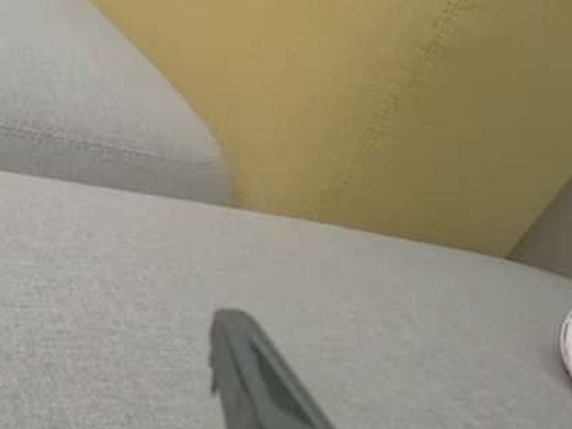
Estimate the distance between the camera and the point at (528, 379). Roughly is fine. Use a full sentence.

The distance from the camera to the point at (528, 379) comes out to 39 cm.

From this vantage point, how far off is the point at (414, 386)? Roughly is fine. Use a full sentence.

The camera is separated from the point at (414, 386) by 32 cm.

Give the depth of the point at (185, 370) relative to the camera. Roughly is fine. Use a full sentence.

The estimated depth of the point at (185, 370) from the camera is 25 cm.

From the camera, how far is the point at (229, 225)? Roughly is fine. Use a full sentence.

The estimated depth of the point at (229, 225) from the camera is 41 cm.

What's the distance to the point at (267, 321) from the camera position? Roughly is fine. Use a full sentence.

From the viewpoint of this photo, the point at (267, 321) is 31 cm away.

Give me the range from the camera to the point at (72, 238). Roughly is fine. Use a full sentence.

From where the picture was taken, the point at (72, 238) is about 30 cm away.

